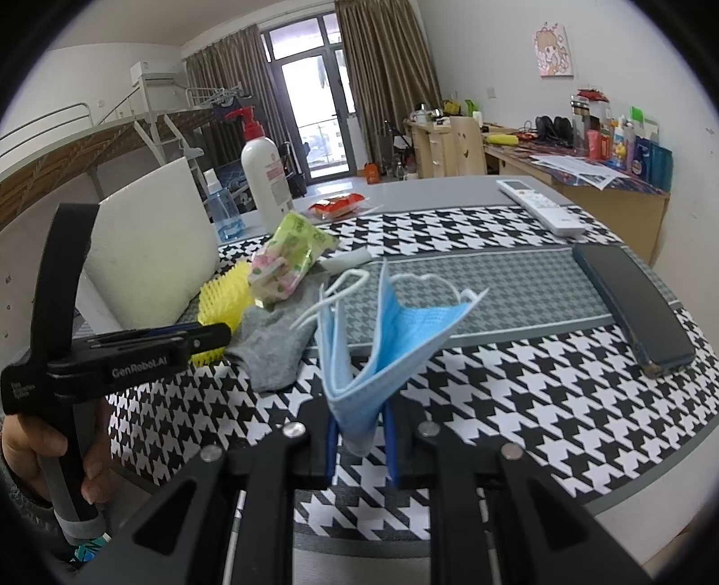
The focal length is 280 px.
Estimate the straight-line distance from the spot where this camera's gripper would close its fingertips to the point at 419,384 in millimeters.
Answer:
44

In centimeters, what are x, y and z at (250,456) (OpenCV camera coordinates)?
(-3.2, 4.3, 6.7)

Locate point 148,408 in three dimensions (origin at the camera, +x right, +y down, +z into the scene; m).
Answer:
(-0.178, 0.086, 0.169)

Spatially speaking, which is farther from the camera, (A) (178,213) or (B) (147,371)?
(A) (178,213)

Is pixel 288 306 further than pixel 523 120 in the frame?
No

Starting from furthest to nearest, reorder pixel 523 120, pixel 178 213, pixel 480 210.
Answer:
pixel 523 120 → pixel 480 210 → pixel 178 213

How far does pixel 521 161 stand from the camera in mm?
564

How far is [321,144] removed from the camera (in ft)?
11.171

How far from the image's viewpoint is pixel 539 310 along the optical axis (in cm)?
17.8

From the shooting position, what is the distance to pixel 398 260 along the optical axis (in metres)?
0.265

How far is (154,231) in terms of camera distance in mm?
221

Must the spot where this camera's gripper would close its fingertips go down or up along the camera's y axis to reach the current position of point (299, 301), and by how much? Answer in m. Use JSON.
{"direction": "up", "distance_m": 0.040}

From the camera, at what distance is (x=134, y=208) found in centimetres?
19.1

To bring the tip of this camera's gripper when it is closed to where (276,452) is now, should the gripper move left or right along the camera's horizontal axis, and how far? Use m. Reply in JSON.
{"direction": "left", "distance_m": 0.024}

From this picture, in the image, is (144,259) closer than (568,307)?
No

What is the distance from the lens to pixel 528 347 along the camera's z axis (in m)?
0.157

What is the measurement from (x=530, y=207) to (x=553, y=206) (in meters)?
0.034

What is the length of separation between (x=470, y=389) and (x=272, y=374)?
0.123 meters

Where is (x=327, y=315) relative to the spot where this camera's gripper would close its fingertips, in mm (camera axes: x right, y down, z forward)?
(-15, -32, -9)

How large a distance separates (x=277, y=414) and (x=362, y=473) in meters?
0.066

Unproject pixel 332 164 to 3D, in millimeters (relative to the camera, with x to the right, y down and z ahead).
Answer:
(-404, -2049, 3590)

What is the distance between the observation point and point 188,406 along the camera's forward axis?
0.553 feet

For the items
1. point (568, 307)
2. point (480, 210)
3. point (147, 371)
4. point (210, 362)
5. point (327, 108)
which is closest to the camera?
point (147, 371)

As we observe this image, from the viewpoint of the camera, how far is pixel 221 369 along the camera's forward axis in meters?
0.194

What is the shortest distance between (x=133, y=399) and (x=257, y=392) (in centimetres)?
14.6

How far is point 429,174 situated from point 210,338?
2.617 metres

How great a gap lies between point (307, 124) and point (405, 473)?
4145mm
